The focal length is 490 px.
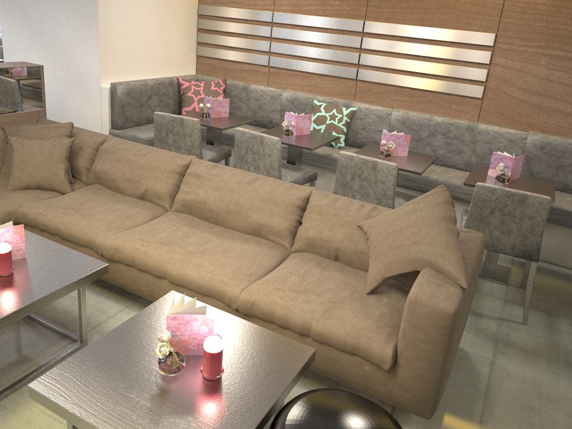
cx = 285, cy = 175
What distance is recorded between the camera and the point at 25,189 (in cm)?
293

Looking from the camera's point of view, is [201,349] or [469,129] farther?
[469,129]

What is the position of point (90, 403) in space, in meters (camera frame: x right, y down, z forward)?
(-0.57, 0.66, 1.44)

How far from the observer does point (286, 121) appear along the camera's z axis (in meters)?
3.68

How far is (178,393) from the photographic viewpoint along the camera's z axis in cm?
150

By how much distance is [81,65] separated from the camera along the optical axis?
13.7 ft

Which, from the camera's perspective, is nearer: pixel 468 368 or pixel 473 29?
pixel 468 368

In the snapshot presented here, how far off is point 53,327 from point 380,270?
1.56 m

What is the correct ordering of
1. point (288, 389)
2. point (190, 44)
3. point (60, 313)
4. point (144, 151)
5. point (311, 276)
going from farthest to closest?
point (190, 44) > point (144, 151) > point (60, 313) > point (311, 276) > point (288, 389)

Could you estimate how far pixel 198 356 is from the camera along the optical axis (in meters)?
1.67

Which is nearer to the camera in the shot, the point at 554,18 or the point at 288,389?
the point at 288,389

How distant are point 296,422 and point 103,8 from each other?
3.62 m

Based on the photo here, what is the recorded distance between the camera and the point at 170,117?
358 cm

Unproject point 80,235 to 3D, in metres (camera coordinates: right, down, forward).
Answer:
(-1.06, 0.31, 2.55)

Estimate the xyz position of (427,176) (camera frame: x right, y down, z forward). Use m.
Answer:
(1.08, 0.01, 3.75)

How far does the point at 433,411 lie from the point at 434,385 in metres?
0.12

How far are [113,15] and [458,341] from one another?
11.8 feet

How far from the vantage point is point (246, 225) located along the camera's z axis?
262 centimetres

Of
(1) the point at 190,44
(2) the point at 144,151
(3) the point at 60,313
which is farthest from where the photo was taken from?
(1) the point at 190,44

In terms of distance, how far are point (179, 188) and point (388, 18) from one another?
240 centimetres

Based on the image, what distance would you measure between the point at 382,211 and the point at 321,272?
0.44 m

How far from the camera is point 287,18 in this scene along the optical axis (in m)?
4.57

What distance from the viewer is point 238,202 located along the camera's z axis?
263cm
